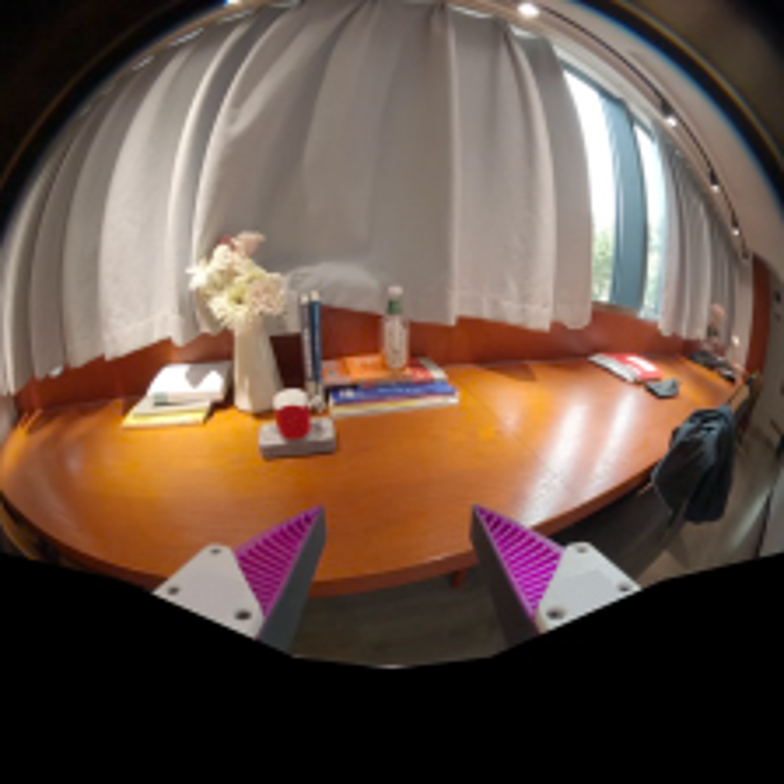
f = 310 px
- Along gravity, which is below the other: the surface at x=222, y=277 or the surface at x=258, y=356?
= surface at x=258, y=356
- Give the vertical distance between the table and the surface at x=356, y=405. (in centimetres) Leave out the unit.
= 1.8
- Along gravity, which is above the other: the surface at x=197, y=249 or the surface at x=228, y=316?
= surface at x=197, y=249
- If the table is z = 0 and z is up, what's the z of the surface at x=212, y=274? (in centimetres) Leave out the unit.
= 32.2
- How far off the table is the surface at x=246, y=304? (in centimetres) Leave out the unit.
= 25.4
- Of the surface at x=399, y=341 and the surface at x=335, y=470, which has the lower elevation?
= surface at x=335, y=470
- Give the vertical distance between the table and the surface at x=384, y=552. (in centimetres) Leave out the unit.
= 0.0
